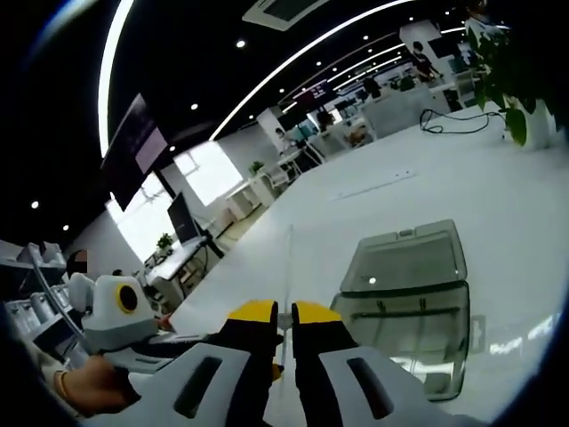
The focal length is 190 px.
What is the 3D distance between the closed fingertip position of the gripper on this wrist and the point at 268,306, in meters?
0.034

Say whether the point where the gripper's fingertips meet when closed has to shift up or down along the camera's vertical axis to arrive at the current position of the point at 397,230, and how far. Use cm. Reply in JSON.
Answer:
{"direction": "up", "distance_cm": 3.8}

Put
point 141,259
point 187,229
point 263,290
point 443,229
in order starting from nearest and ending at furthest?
point 443,229, point 263,290, point 187,229, point 141,259

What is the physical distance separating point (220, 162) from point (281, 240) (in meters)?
5.274

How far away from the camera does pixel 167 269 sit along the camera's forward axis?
0.788 m

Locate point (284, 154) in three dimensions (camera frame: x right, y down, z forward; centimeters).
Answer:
(-0.2, -148.9, 425.0)

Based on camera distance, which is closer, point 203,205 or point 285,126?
point 285,126

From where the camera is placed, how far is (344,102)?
5.026 metres

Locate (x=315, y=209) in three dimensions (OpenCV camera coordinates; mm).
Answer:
(101, -28, 626)

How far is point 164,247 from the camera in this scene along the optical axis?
105.98 inches

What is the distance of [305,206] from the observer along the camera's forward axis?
701 millimetres

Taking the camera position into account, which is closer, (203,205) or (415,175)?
(415,175)

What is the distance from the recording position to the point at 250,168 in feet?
14.108

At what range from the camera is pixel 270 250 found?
1.833 feet

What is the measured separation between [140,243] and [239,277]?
446.8cm

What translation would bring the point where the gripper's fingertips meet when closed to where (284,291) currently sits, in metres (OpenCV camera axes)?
(-0.006, 0.086, 0.232)

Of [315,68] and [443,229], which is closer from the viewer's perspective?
[443,229]

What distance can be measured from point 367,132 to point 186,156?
15.443 ft

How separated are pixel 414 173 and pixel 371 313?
0.402 metres

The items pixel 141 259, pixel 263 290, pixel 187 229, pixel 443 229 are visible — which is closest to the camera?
pixel 443 229

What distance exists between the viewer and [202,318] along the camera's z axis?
43.1 cm

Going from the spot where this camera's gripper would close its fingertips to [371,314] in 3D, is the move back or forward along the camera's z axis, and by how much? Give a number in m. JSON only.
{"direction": "forward", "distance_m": 0.077}

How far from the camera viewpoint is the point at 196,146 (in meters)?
4.893

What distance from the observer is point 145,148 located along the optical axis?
64.6 cm

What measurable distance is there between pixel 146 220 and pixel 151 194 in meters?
0.678

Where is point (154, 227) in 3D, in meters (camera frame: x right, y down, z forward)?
(-3.181, 0.232, 3.782)

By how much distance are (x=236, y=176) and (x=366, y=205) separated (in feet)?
17.531
